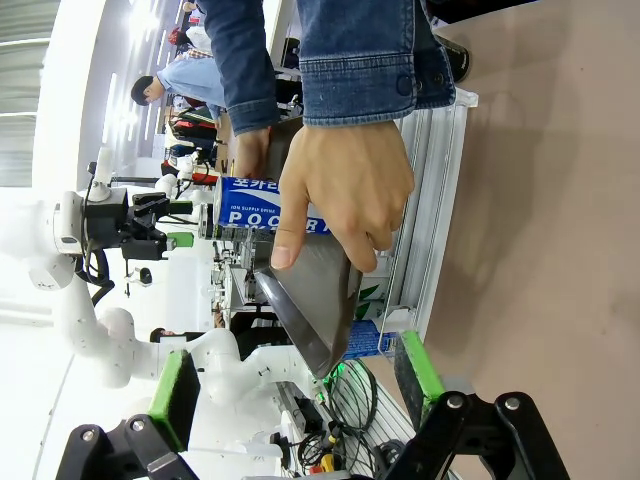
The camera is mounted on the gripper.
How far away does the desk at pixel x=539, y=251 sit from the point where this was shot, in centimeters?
33.0 centimeters.

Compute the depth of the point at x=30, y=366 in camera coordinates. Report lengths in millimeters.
2729 millimeters.

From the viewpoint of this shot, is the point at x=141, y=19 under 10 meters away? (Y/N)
Y.

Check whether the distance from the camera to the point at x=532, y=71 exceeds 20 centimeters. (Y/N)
Y.

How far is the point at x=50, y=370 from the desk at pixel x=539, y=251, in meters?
4.021 meters.

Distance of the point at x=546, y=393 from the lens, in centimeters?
30.2 centimeters.

